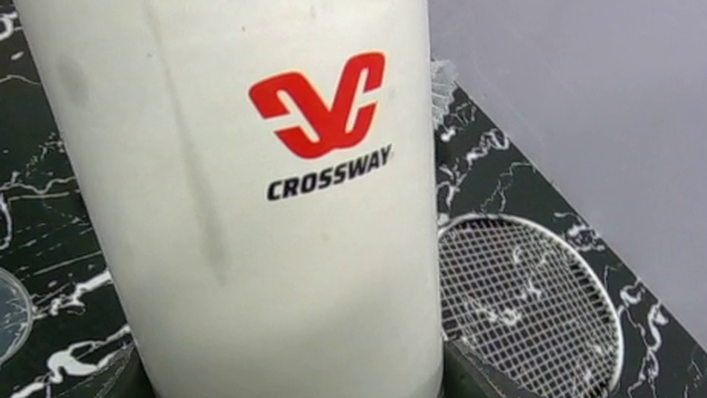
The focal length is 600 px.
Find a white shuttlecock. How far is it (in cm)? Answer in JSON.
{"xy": [447, 74], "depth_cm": 56.6}
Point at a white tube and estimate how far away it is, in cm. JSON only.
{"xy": [259, 196], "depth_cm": 8.4}
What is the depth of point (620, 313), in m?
0.608
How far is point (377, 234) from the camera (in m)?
0.094
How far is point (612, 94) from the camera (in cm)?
57.9
